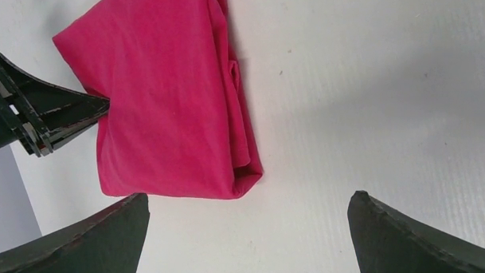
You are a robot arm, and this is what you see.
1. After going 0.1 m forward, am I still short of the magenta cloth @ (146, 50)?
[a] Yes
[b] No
a
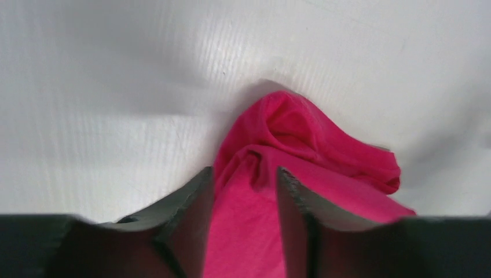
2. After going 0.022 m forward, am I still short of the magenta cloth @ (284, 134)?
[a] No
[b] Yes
b
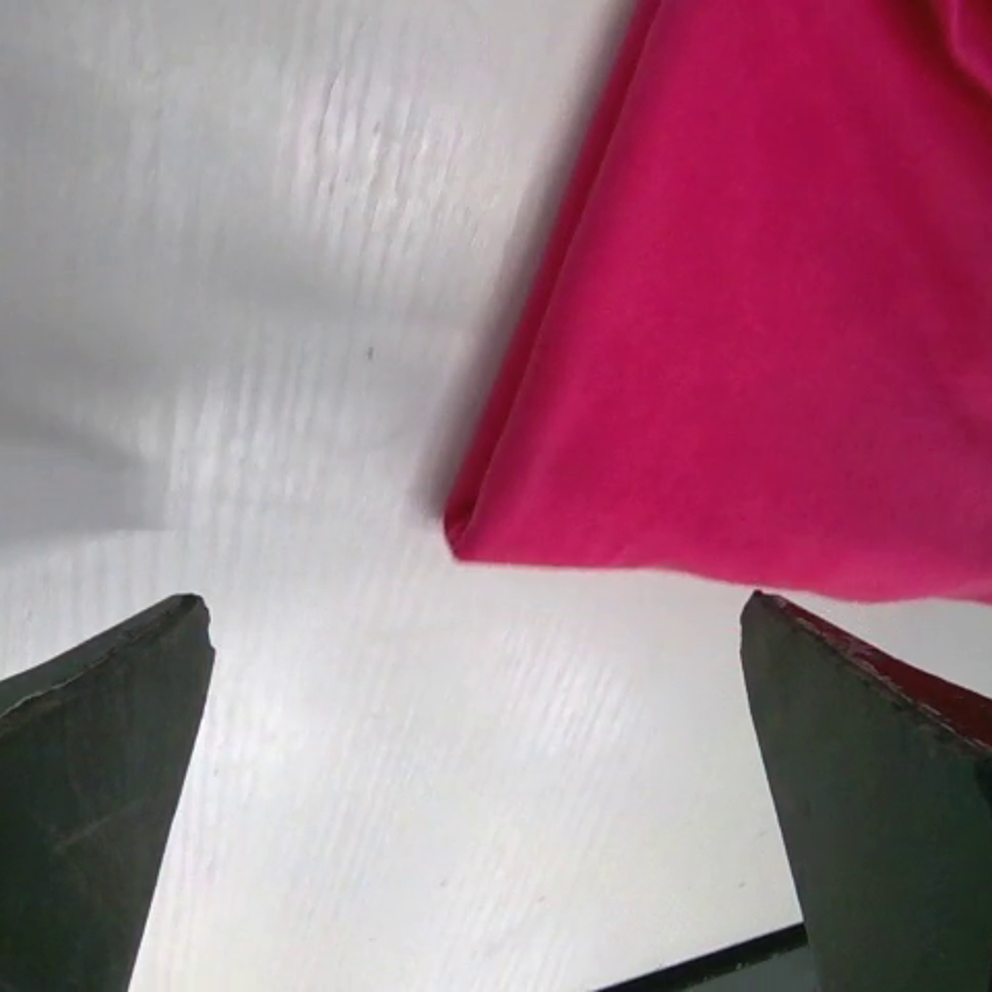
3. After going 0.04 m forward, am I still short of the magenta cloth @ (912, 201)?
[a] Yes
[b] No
a
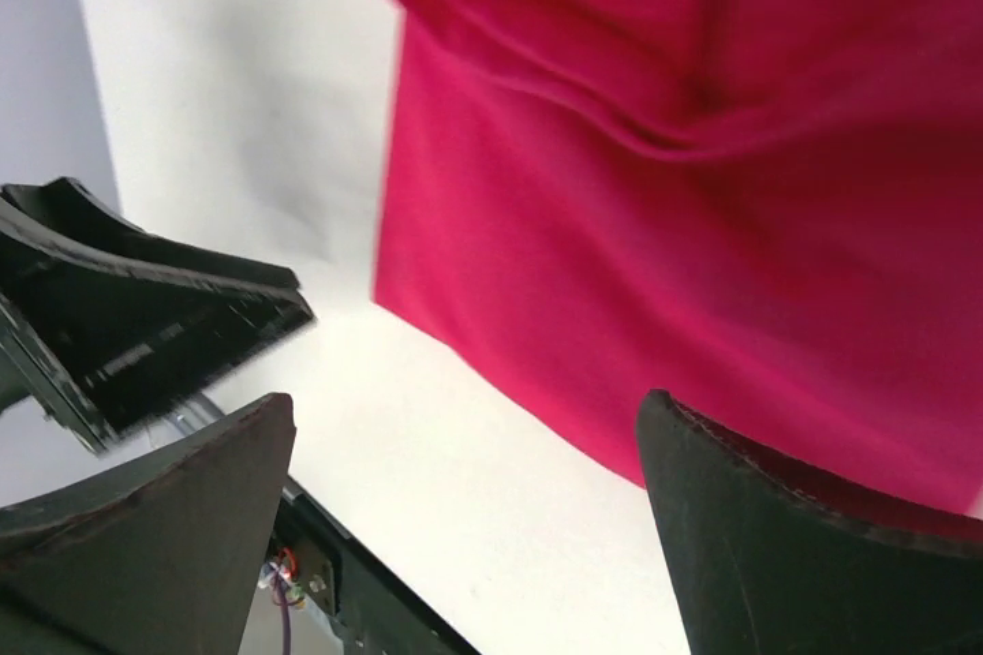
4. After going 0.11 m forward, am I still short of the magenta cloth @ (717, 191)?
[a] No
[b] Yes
a
